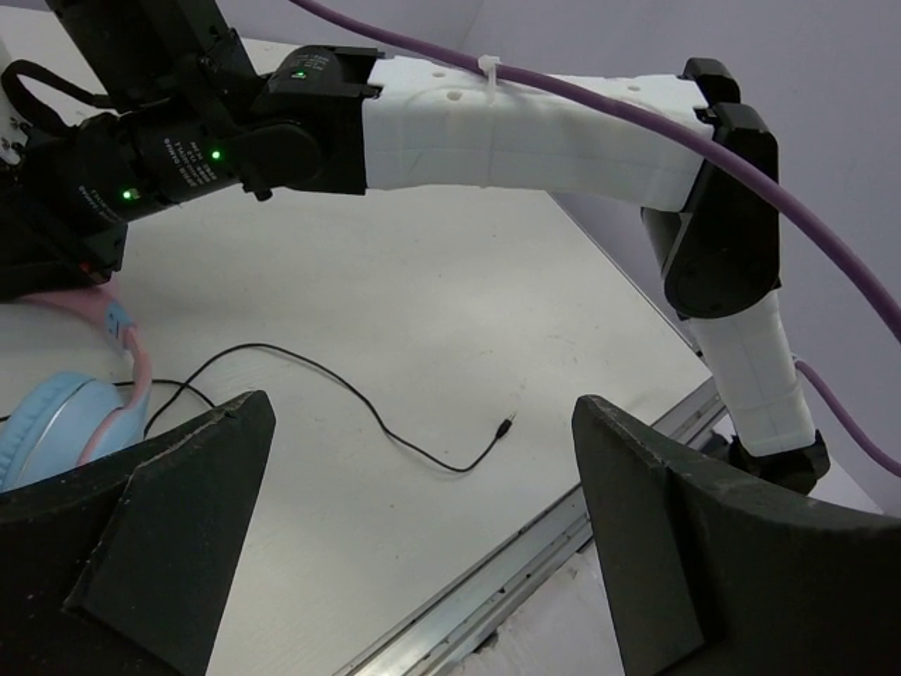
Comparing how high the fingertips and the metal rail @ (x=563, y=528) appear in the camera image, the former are higher.
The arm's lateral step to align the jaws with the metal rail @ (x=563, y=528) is 11 centimeters right.
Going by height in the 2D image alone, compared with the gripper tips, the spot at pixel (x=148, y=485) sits lower.
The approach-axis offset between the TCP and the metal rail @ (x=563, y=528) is 10 centimeters.
